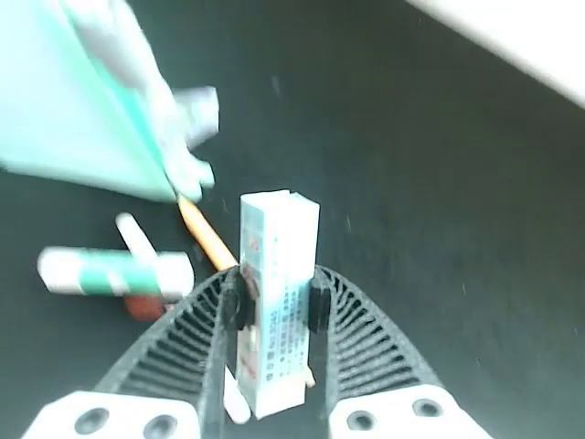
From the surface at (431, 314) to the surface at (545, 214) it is 15 cm.
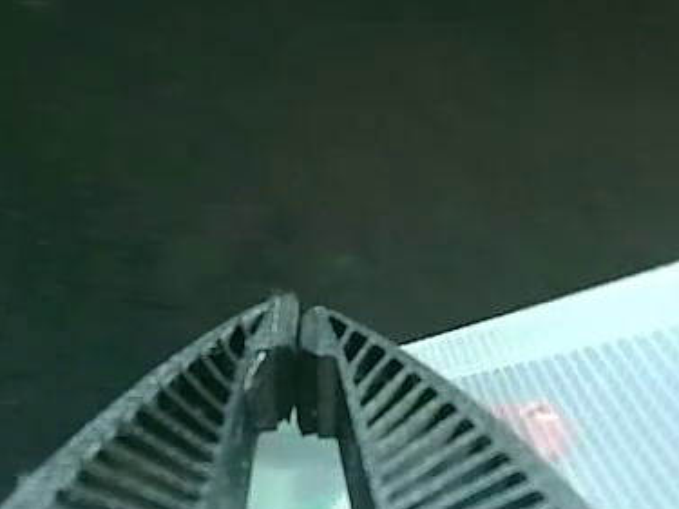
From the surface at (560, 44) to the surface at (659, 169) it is 8 cm.
